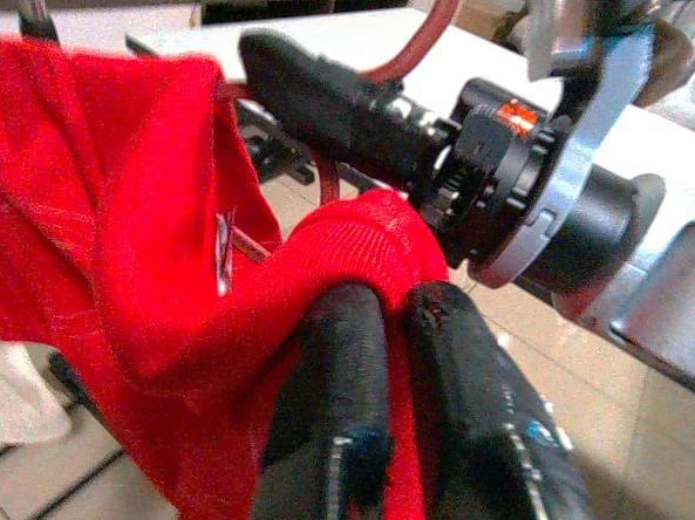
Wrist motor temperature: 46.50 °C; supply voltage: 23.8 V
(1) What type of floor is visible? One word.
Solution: Tiled
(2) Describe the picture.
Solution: Black gripper fingers hold a bright red ribbed cloth, with another black and silver robotic arm close by, above a beige tiled floor and near a white tabletop.
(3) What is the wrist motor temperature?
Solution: The wrist motor temperature is 46.50 °C.
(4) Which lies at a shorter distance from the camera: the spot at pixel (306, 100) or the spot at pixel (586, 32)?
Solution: the spot at pixel (586, 32)
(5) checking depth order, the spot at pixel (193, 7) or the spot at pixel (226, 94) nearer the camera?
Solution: the spot at pixel (226, 94)
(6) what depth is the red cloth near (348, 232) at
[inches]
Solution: 3.6 in
